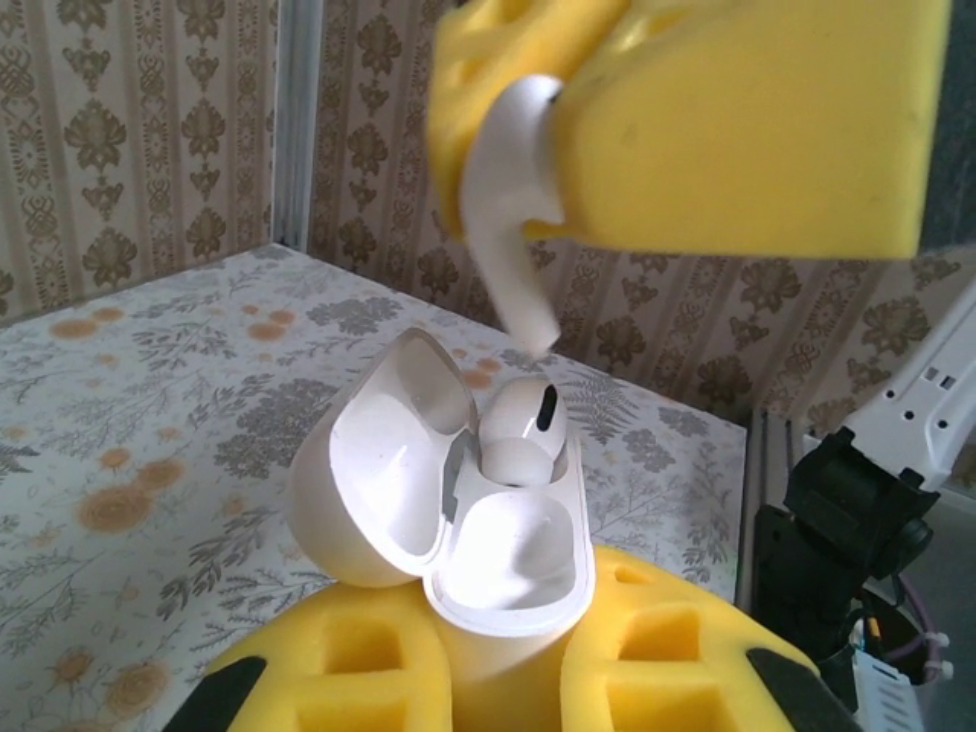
Once the image is turned upside down by a half-turn rotation, is the lid at (374, 471) on the right or left of the earbud at (523, 423)?
(a) left
(b) right
b
Suppose the lid at (374, 471) is pushed on its left side, camera view. Does it slide toward the earbud at (523, 423)?
(a) no
(b) yes
b
